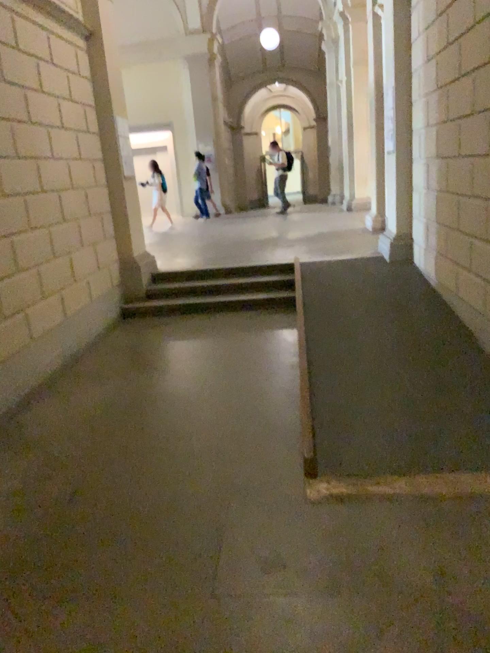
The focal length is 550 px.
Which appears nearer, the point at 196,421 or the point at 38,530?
the point at 38,530

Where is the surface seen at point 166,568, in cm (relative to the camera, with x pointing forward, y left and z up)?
(217, 31, -99)

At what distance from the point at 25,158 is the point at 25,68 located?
0.76 m

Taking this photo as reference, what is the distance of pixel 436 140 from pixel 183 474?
3556 mm

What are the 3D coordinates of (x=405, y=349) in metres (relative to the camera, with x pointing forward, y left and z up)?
(3.95, -1.17, -0.22)

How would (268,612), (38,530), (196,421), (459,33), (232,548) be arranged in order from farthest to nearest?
(459,33)
(196,421)
(38,530)
(232,548)
(268,612)

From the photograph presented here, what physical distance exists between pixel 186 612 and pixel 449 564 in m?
1.00

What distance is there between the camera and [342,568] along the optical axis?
209cm

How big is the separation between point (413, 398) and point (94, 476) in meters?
1.91

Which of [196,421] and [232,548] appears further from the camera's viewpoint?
[196,421]

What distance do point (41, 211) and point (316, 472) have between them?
318cm

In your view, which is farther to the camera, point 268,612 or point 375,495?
point 375,495

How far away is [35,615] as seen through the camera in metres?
2.00

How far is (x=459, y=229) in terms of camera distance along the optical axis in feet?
13.8

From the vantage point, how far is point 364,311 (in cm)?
477

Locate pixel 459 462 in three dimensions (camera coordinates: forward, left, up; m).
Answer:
(2.70, -1.07, -0.70)

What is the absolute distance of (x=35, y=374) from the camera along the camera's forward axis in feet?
13.8

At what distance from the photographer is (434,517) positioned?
233 cm

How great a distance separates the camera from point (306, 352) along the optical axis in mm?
4012

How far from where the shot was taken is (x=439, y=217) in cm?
473

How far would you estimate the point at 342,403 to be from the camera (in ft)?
10.9

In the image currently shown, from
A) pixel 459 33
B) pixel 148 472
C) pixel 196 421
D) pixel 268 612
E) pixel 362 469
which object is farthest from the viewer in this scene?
pixel 459 33

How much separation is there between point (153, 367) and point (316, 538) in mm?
2566
